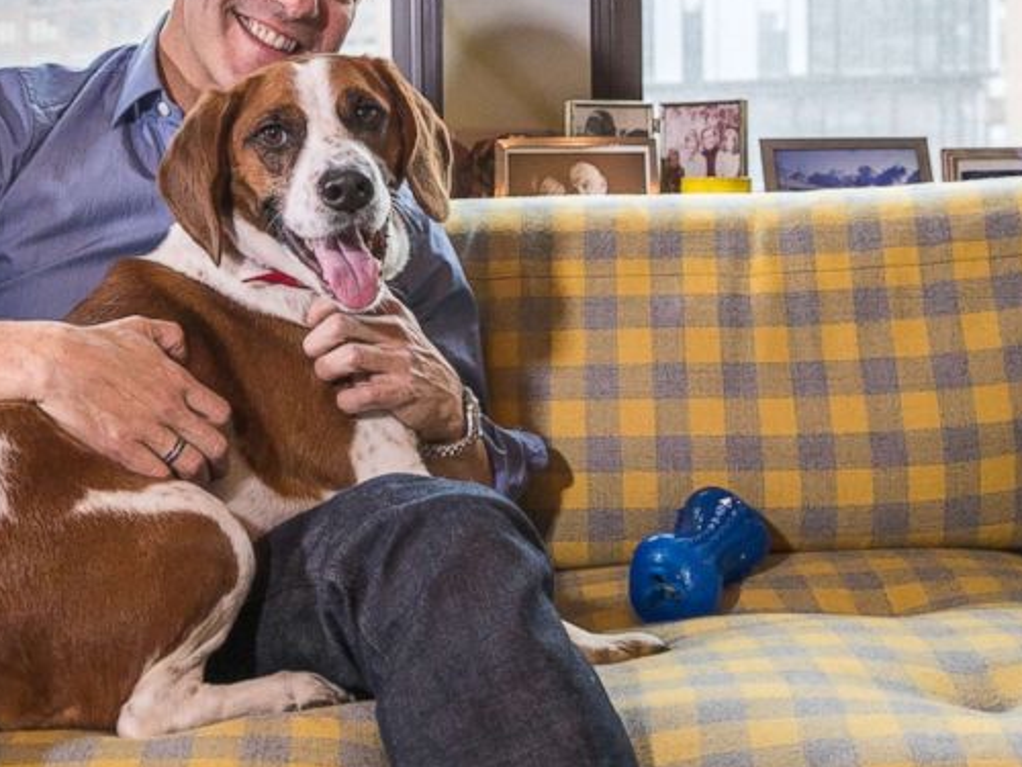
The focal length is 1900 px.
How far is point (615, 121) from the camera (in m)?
3.197
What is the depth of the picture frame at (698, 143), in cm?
318.8
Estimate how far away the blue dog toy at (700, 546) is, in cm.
217.8
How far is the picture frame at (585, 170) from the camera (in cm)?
304.3
